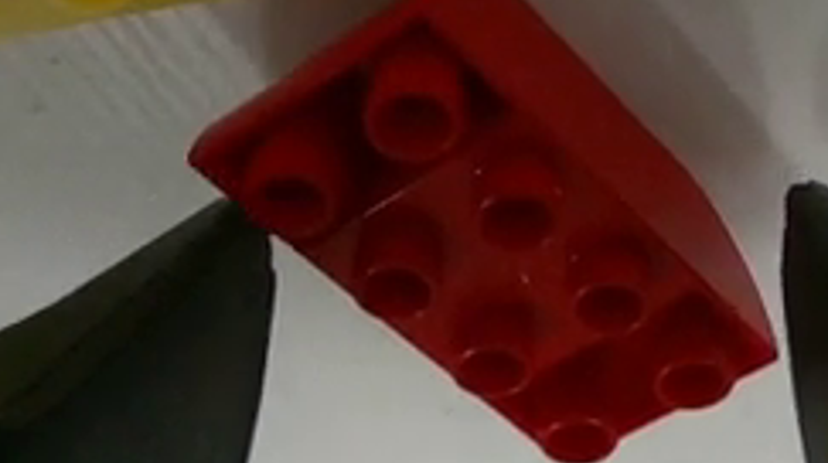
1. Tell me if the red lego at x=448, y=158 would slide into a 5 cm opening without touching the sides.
Yep
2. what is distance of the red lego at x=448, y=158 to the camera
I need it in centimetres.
13.5 cm
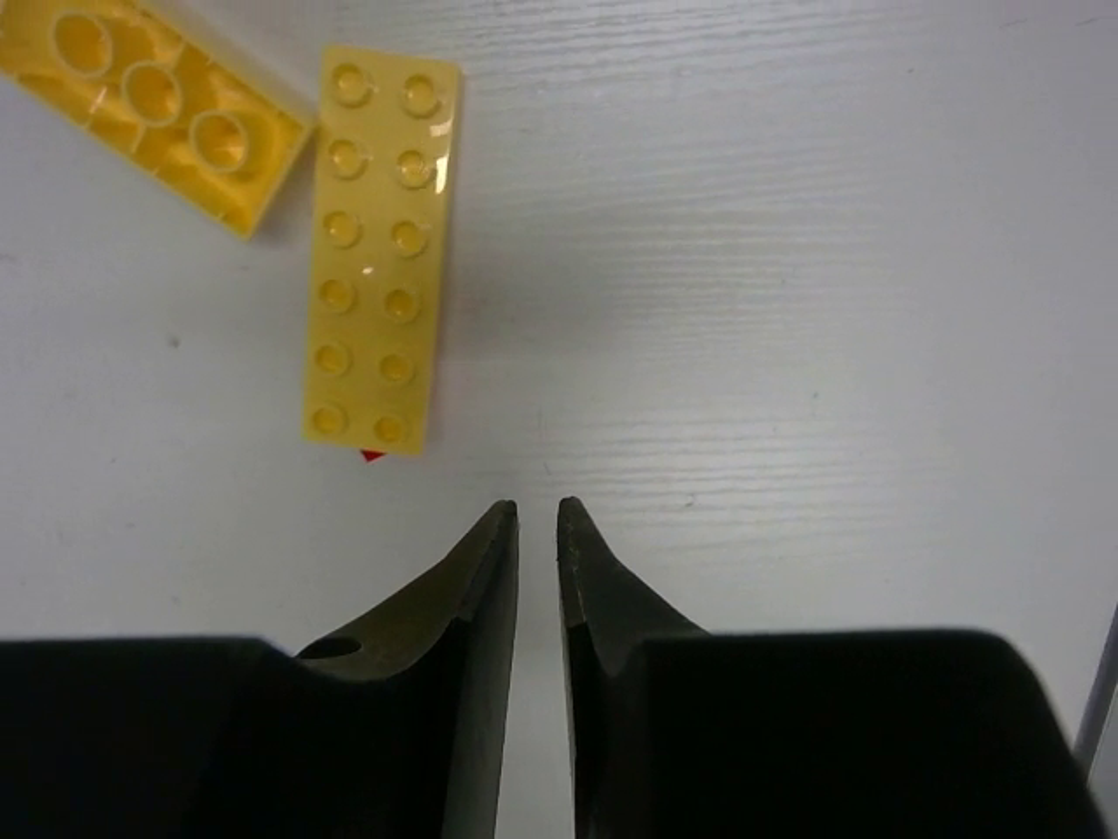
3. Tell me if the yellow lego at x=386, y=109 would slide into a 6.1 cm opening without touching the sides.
Yep
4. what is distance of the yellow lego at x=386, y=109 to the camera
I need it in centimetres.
15.4 cm
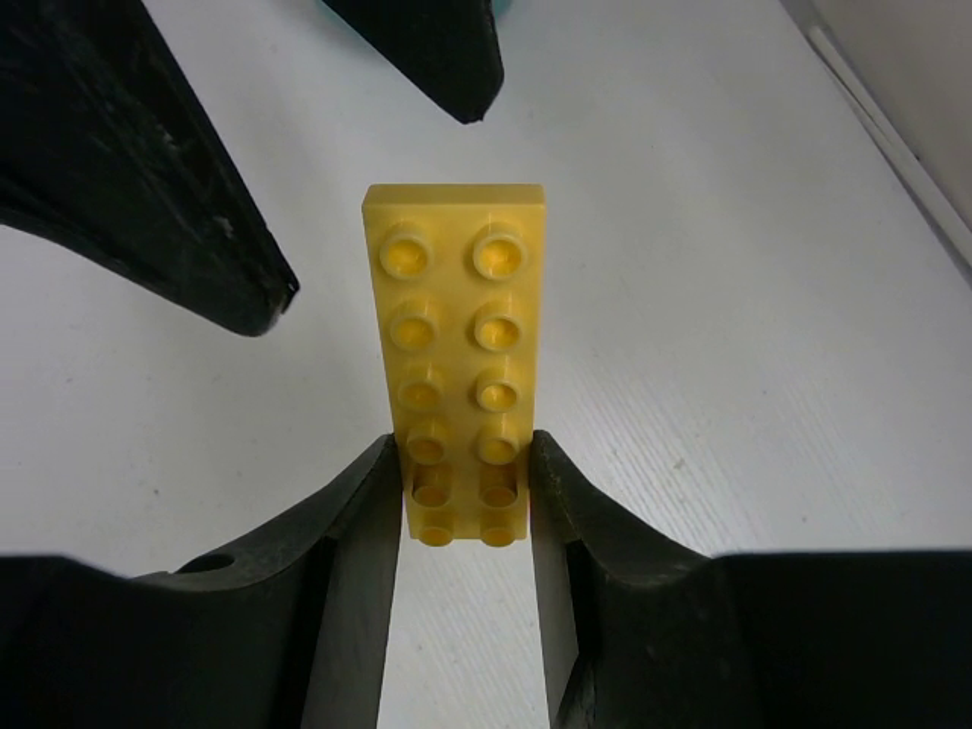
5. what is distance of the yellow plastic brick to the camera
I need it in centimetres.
10.4 cm
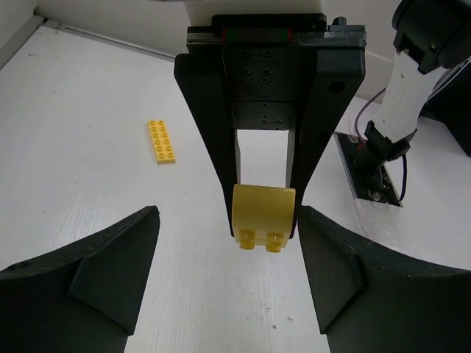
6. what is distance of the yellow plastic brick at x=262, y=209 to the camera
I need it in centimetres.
15.0 cm
